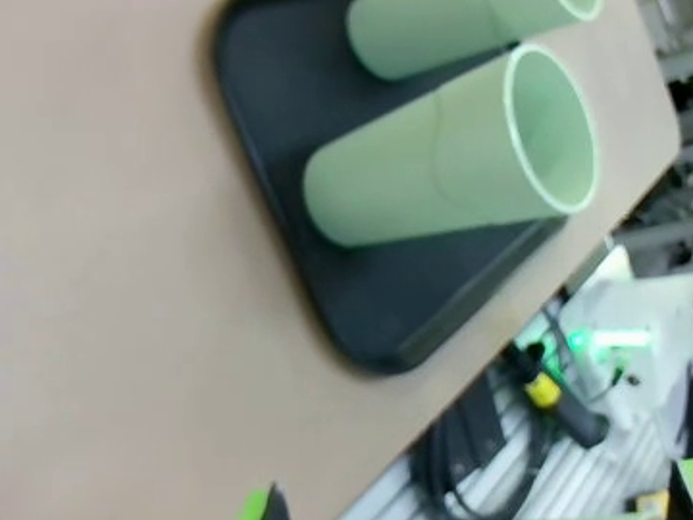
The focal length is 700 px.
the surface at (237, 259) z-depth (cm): 38.7
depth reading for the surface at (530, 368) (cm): 76.3
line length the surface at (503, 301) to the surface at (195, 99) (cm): 29.2
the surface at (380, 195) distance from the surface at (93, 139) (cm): 15.4
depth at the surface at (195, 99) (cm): 38.2
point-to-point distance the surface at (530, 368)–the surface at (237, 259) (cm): 47.6
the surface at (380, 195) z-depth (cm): 37.8
